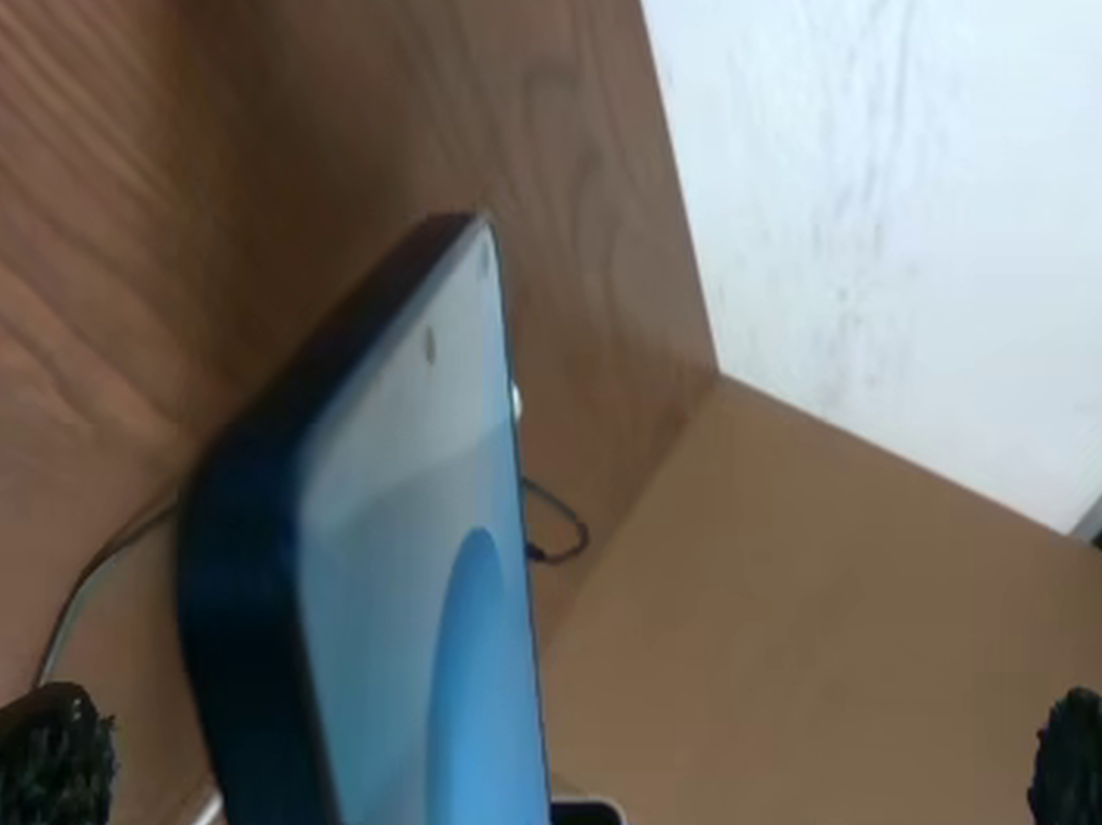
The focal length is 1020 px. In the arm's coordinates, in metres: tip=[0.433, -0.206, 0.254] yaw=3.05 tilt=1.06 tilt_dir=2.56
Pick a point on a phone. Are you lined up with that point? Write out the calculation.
Phone: pixel (350, 555)
Where the gripper would land if it went straight down: (450, 665)
Error right in the picture: about -0.007 m
Error up in the picture: about 0.031 m
Picture right, in the arm's axes = (cos(yaw), sin(yaw)) = (cos(3.05), sin(3.05)) = (-0.996, 0.091)
Picture up, in the arm's axes = (-sin(yaw), cos(yaw)) = (-0.091, -0.996)
Move = error right * picture right + error up * picture up = -0.007 * (-0.996, 0.091) + 0.031 * (-0.091, -0.996) = (0.004, -0.032) m
Target = tip + move = (0.433, -0.206) + (0.004, -0.032) = (0.437, -0.238) m
Length of the move = sqrt(0.004^2 + (-0.032)^2) = 0.032 m
Lined up (within 0.02 m)? 0.032 >= 0.02, so no
